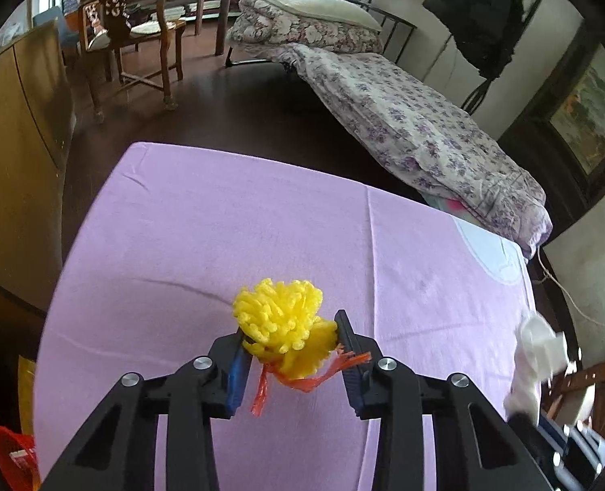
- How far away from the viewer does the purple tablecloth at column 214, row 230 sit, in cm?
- 15.9 centimeters
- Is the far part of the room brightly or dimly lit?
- Rather dimly lit
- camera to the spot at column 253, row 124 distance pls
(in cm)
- 98.6 centimeters
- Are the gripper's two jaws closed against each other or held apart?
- The two jaws are held apart, with a yellow object between them.
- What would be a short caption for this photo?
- Robot gripper with a fluffy yellow object above a purple-covered table
